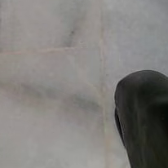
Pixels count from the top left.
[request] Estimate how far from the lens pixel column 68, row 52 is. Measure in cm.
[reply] Estimated at 67.2 centimetres.
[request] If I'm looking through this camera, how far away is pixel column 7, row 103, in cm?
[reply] 67.8 centimetres or so.
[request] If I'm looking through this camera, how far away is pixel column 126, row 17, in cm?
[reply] Estimated at 67.0 centimetres.
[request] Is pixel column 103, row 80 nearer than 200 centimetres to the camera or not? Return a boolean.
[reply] True
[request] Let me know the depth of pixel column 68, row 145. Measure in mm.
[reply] Close to 690 millimetres.
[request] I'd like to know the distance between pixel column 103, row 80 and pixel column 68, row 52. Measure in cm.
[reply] 8.8 centimetres or so.
